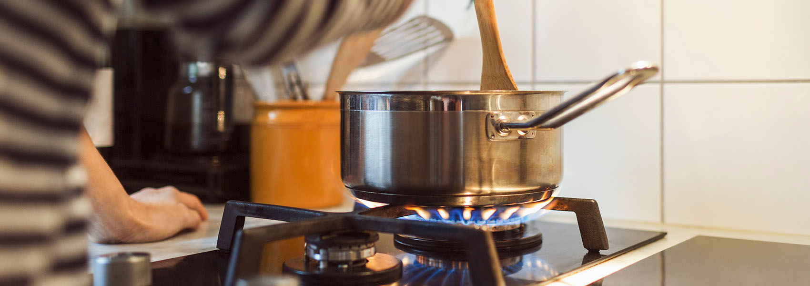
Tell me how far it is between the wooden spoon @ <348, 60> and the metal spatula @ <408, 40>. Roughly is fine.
7 centimeters

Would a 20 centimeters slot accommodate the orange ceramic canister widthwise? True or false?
true

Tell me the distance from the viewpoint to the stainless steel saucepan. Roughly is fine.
74 centimeters

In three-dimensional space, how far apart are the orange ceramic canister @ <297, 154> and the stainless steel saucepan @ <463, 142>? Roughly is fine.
38 centimeters

